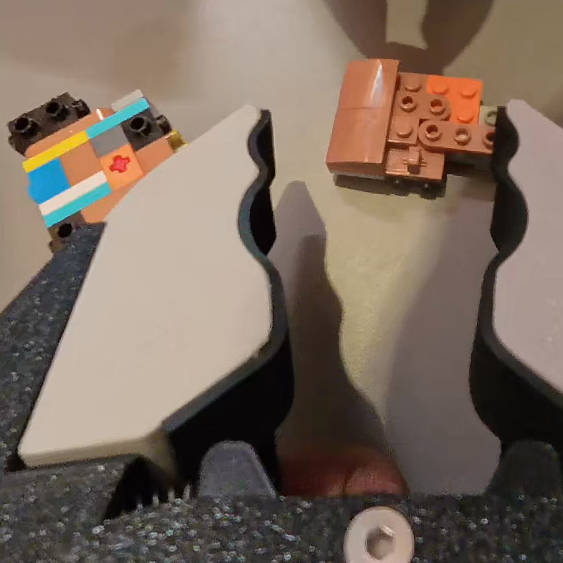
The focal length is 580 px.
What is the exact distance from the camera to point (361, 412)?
0.152 metres

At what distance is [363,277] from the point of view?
158mm

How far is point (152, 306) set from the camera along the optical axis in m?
0.084

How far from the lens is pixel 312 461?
0.152 meters

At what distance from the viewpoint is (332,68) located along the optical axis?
17.3 centimetres

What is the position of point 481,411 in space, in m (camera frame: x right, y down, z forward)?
(0.028, 0.017, 0.079)

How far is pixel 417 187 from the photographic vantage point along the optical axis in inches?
6.25

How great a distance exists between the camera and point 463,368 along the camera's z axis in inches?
5.81

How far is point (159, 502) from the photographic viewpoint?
77 millimetres

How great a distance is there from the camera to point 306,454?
0.502 ft

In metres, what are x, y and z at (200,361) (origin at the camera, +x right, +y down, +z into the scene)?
(-0.009, 0.009, 0.077)
